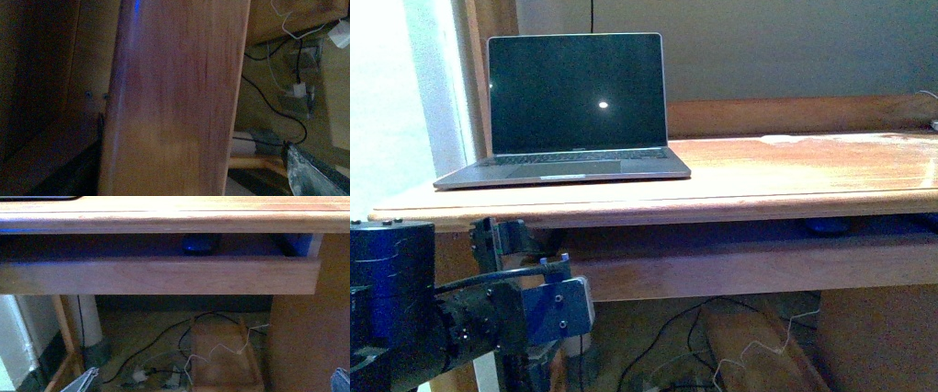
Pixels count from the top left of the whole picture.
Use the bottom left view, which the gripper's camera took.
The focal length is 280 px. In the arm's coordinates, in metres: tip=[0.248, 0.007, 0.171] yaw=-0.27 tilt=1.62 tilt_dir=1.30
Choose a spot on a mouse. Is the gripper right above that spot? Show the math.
Mouse: pixel (200, 243)
Going straight down, the gripper lands at: (212, 389)
Offset right in the image ≈ 0.004 m
Offset up in the image ≈ 0.302 m
Image right, in the arm's axes = (cos(yaw), sin(yaw)) = (cos(-0.27), sin(-0.27)) = (0.964, -0.267)
Image up, in the arm's axes = (-sin(yaw), cos(yaw)) = (0.267, 0.964)
Move = offset right × image right + offset up × image up = 0.004 × (0.964, -0.267) + 0.302 × (0.267, 0.964) = (0.084, 0.290) m
New position = tip + move = (0.248, 0.007) + (0.084, 0.290) = (0.332, 0.297) m
Distance to move = √(0.084² + 0.290²) = 0.302 m
Lined up (within 0.02 m)? 0.302 ≥ 0.02, so no
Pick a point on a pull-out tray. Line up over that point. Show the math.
Pull-out tray: pixel (141, 275)
Going straight down, the gripper lands at: (212, 389)
Offset right in the image ≈ -0.076 m
Offset up in the image ≈ 0.283 m
Image right, in the arm's axes = (cos(yaw), sin(yaw)) = (cos(-0.27), sin(-0.27)) = (0.964, -0.267)
Image up, in the arm's axes = (-sin(yaw), cos(yaw)) = (0.267, 0.964)
Move = offset right × image right + offset up × image up = -0.076 × (0.964, -0.267) + 0.283 × (0.267, 0.964) = (0.002, 0.293) m
New position = tip + move = (0.248, 0.007) + (0.002, 0.293) = (0.250, 0.300) m
Distance to move = √(0.002² + 0.293²) = 0.293 m
Lined up before moving (within 0.02 m)? 0.293 ≥ 0.02, so no
